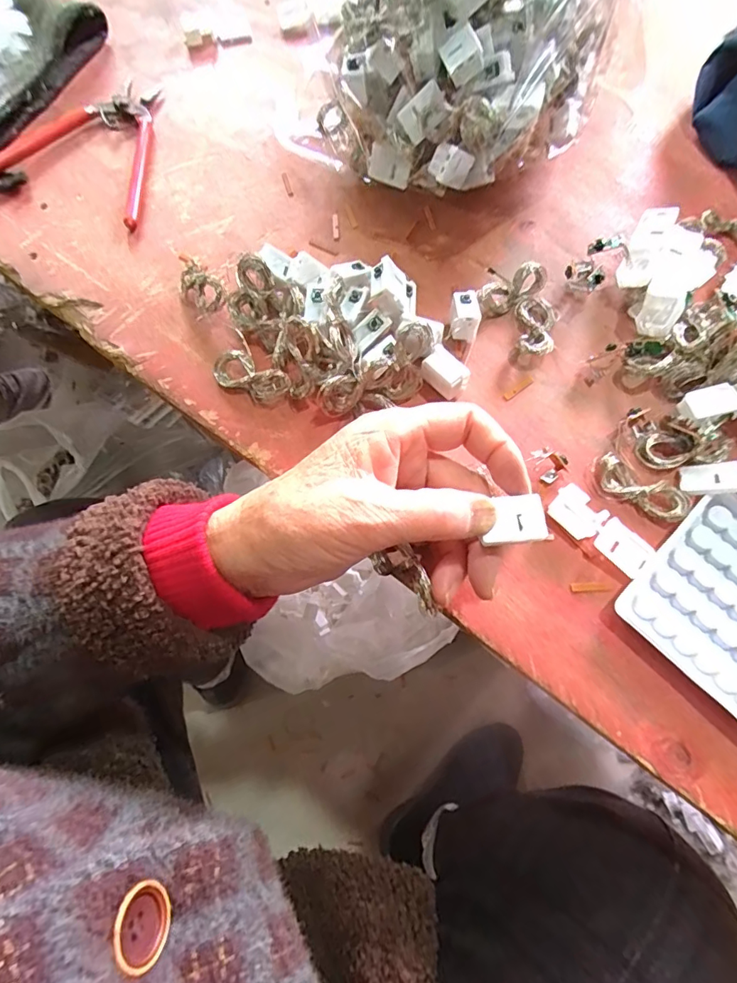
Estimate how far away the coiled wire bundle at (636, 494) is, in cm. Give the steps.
Endpoints: (594, 464), (687, 514)
True size: about 5.7 cm
Apparent size = sqrt((687 - 594)^2 + (514 - 464)^2) = 106 px
Focal length: about 480 px
Distance = focal length * true size / apparent size = 480 * 5.7 / 106 = 25.8 cm
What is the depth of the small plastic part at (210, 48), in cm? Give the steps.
Endpoints: (184, 35), (251, 42)
True size: about 5.8 cm
Apparent size = sqrt((251 - 184)^2 + (42 - 35)^2) = 67 px
Distance = focal length * true size / apparent size = 480 * 5.8 / 67 = 41.6 cm
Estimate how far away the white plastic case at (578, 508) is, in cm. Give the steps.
Endpoints: (556, 495), (599, 531)
True size: about 3.0 cm
Apparent size = sqrt((599 - 556)^2 + (531 - 495)^2) = 56 px
Distance = focal length * true size / apparent size = 480 * 3.0 / 56 = 25.7 cm
